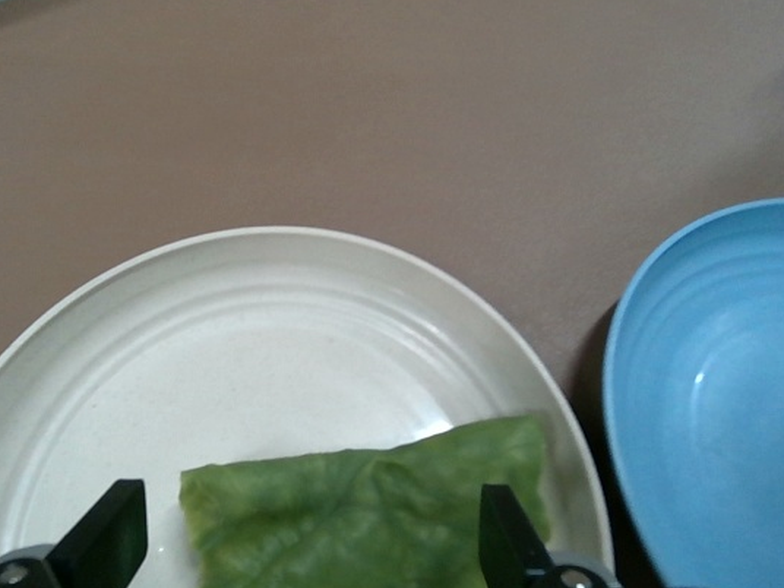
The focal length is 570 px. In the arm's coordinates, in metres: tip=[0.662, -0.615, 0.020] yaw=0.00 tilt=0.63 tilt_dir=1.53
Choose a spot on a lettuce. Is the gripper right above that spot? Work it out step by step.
Lettuce: pixel (350, 546)
Going straight down, the gripper lands at: (314, 511)
Error right in the image ≈ 0.011 m
Error up in the image ≈ -0.010 m
Image right, in the arm's axes = (cos(yaw), sin(yaw)) = (cos(0.00), sin(0.00)) = (1.000, 0.000)
Image up, in the arm's axes = (-sin(yaw), cos(yaw)) = (0.000, 1.000)
Move = error right × image right + error up × image up = 0.011 × (1.000, 0.000) + (-0.010) × (0.000, 1.000) = (0.011, -0.010) m
Target = tip + move = (0.662, -0.615) + (0.011, -0.010) = (0.673, -0.625) m
Distance to move = √(0.011² + (-0.010)²) = 0.015 m
Lined up (within 0.02 m)? 0.015 < 0.02, so yes
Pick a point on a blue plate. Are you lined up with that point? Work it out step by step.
Blue plate: pixel (707, 382)
Going straight down, the gripper lands at: (314, 511)
Error right in the image ≈ 0.141 m
Error up in the image ≈ 0.046 m
Image right, in the arm's axes = (cos(yaw), sin(yaw)) = (cos(0.00), sin(0.00)) = (1.000, 0.000)
Image up, in the arm's axes = (-sin(yaw), cos(yaw)) = (0.000, 1.000)
Move = error right × image right + error up × image up = 0.141 × (1.000, 0.000) + 0.046 × (0.000, 1.000) = (0.141, 0.046) m
Target = tip + move = (0.662, -0.615) + (0.141, 0.046) = (0.803, -0.569) m
Distance to move = √(0.141² + 0.046²) = 0.148 m
Lined up (within 0.02 m)? 0.148 ≥ 0.02, so no
